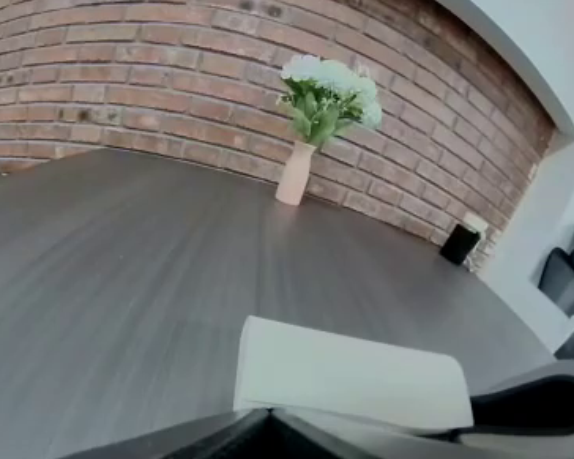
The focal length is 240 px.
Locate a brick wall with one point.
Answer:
(152, 59)

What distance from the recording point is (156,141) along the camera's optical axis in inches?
23.64

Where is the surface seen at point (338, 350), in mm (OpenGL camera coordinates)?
(30, -67, -122)

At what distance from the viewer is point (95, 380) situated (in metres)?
0.08

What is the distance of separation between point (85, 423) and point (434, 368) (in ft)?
0.69

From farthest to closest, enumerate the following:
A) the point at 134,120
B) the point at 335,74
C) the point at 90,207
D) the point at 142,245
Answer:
1. the point at 134,120
2. the point at 335,74
3. the point at 90,207
4. the point at 142,245

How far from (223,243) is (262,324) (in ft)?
0.52

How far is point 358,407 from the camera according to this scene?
0.10 m

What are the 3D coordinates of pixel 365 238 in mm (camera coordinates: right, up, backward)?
(160, -16, -484)

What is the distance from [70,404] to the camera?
0.07m

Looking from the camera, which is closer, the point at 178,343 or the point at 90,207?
the point at 178,343

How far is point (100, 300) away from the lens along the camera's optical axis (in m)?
0.13

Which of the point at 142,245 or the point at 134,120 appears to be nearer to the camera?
the point at 142,245

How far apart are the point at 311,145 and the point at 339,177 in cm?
23.2

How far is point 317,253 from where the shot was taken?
1.077ft

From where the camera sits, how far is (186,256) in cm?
21.5

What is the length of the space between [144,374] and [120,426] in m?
0.03

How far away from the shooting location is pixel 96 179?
336 mm
